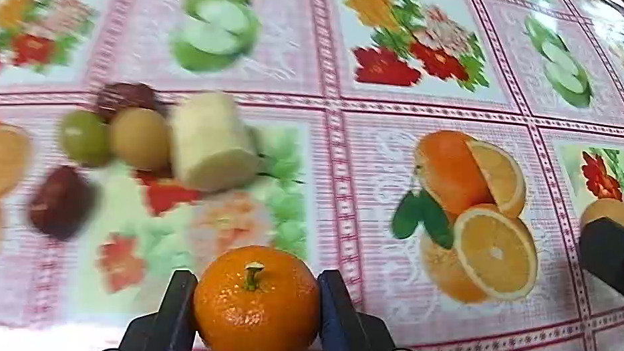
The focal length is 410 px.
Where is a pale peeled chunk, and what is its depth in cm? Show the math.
Location: (214, 155)
Endpoints: (199, 95), (222, 189)
Apparent span = √((222 − 199)² + (189 − 95)²) = 97 px
True span ≈ 3.9 cm
Distance = focal length × true span / apparent span = 410 × 3.9 / 97 = 16.5 cm
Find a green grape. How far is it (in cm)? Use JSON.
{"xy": [84, 137], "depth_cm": 16.8}
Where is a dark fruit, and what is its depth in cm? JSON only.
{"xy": [59, 209], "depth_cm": 15.3}
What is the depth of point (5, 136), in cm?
18.4
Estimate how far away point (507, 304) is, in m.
0.150
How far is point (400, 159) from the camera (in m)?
0.187
